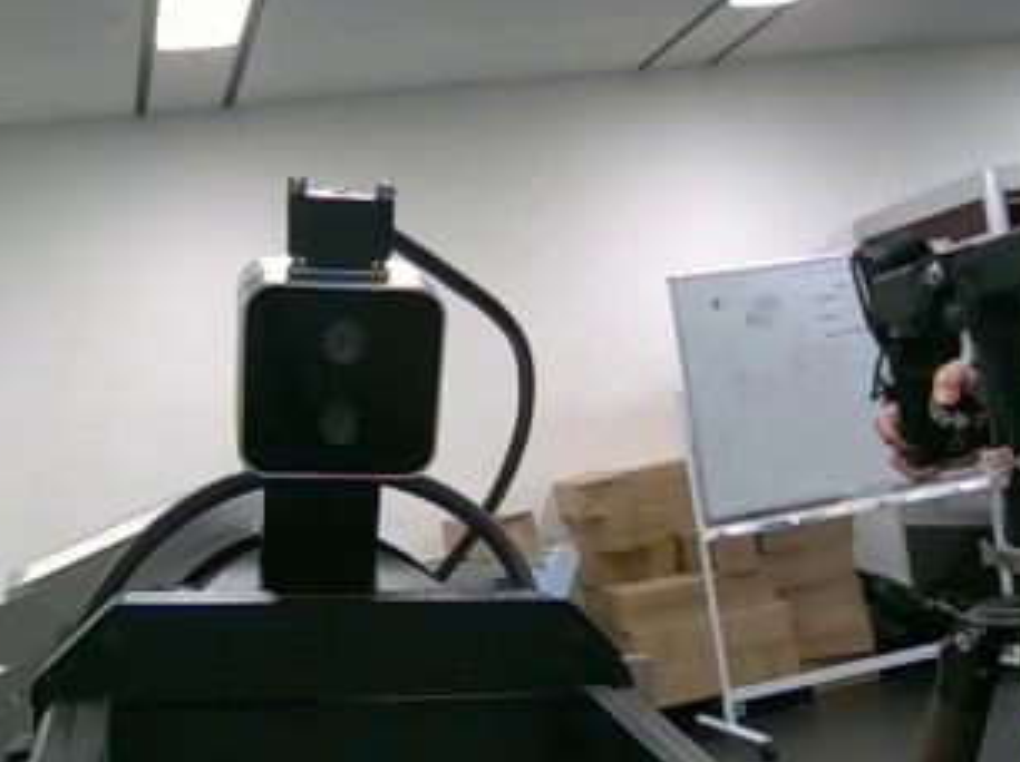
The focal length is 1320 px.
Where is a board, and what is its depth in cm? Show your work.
Position in the image: (777, 389)
Endpoints: (760, 266), (802, 503)
Size in pixels = sqrt((802 - 760)^2 + (503 - 266)^2) = 241 px
Real size ≈ 88.2 cm
Distance from the camera = focal length * real size / size in pixels = 1320 * 88.2 / 241 = 483.1 cm
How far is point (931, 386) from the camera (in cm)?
101.5
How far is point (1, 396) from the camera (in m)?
4.898
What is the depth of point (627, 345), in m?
5.398
